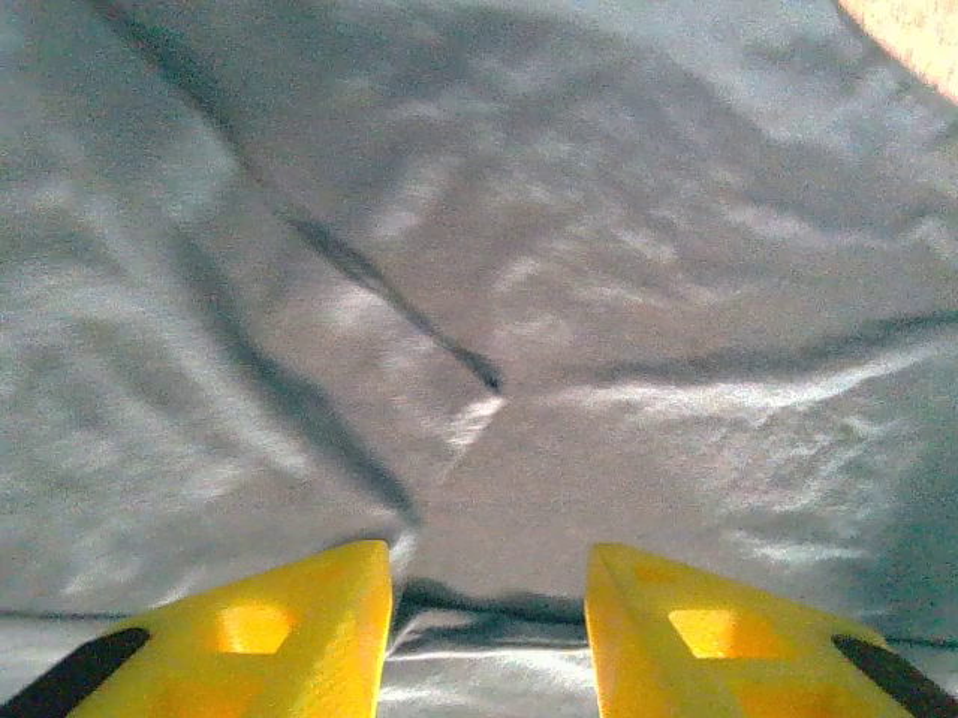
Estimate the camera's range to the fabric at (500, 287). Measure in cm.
about 19.6 cm
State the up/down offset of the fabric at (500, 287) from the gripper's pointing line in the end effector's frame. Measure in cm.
0.5 cm up
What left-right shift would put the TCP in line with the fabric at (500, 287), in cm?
0.4 cm to the right
